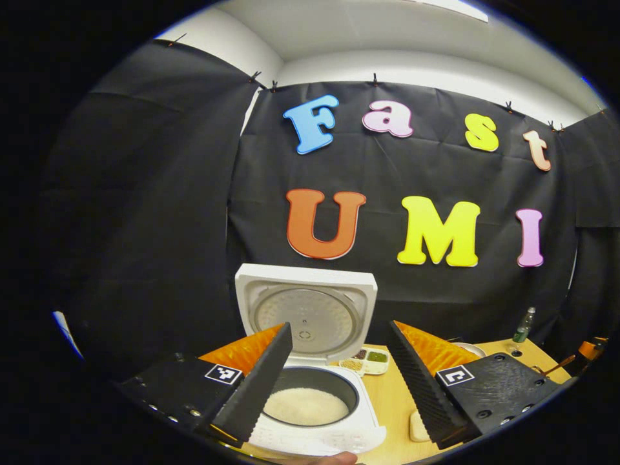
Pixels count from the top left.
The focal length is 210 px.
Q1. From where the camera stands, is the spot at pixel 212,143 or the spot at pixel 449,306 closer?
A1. The spot at pixel 449,306 sits closer.

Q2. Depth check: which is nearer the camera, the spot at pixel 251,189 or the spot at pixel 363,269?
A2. The spot at pixel 363,269.

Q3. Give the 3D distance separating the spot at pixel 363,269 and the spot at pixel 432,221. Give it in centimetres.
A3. That's roughly 33.0 cm.

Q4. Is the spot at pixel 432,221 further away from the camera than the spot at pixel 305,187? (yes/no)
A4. no

